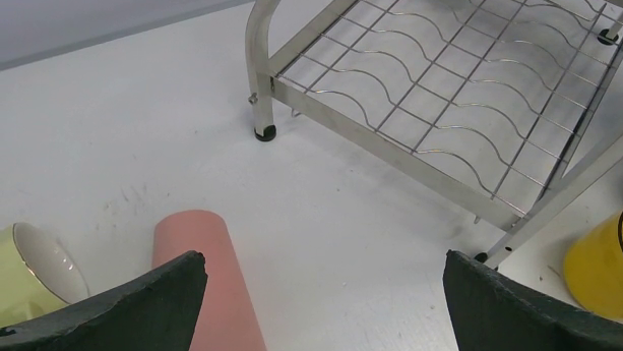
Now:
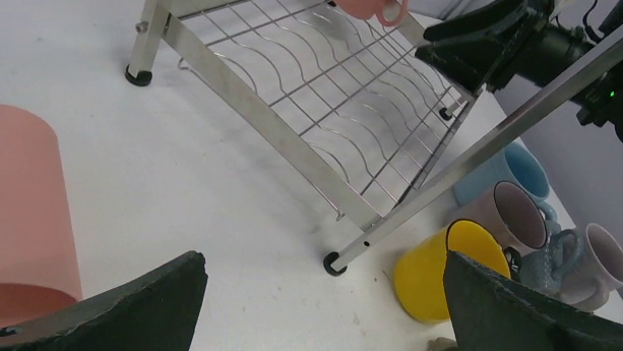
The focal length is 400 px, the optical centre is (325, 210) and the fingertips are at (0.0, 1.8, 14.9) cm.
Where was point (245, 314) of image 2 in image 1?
[402, 339]
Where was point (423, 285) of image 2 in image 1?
[600, 283]
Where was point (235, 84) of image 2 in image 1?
[340, 121]
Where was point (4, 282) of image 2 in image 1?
out of view
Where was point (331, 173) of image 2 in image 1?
[453, 182]
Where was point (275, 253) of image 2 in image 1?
[420, 269]
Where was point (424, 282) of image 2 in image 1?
[600, 279]
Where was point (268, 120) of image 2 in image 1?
[379, 144]
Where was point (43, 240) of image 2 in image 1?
[227, 318]
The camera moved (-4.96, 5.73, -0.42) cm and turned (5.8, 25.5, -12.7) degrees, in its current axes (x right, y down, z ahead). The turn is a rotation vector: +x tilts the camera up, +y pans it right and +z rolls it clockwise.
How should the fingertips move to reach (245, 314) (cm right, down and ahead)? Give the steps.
Match in image 1: (402, 339)
Lens distortion: small
Corrected for the turn = (402, 339) rotated by (-5.8, -25.5, 12.7) degrees = (184, 385)
Shift in y = 385 - 314 = 71 px
Pixels from centre = 385 - 210 = 175 px
Depth = (focal length * move down - pixels from centre * move ahead) / shift = (400 * 5.73 - 175 * (-0.42)) / 71 = (2292 - (-73.5)) / 71 = 2365.5 / 71 = 33.3 cm
Right of the camera = (x - centre x) * depth / focal length = (245 - 325) * 33.3 / 400 = -6.7 cm
Down from the camera = (y - centre y) * depth / focal length = (314 - 210) * 33.3 / 400 = 8.7 cm
From the fingertips = (right, down, depth) - fingertips = (-6.7, 8.7, 33.3) - (0.0, 1.8, 14.9) = (-6.7, 6.9, 18.4) cm
Between the fingers? no
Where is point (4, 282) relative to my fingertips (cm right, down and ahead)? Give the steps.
Match in image 1: out of view, so can't triangulate
Depth by eye ≈ 18.9 cm
Right of the camera ≈ -15.4 cm
Down from the camera ≈ 3.4 cm
From the fingertips = (right, down, depth) - fingertips = (-15.4, 3.4, 18.9) - (0.0, 1.8, 14.9) = (-15.4, 1.6, 4.0) cm
Between the fingers? no
